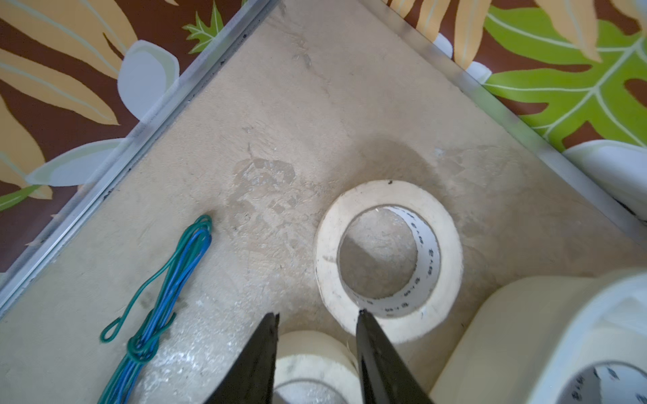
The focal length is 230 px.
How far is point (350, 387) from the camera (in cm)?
16.4
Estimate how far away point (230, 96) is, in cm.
21.4
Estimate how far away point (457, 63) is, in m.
0.250
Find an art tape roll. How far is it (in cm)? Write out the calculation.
Location: (407, 313)
Opposite edges: (315, 261), (462, 261)
Apparent size = 462 − 315 = 147 px
True size ≈ 11.3 cm
Distance = focal length × true size ÷ apparent size = 230 × 11.3 ÷ 147 = 17.7 cm
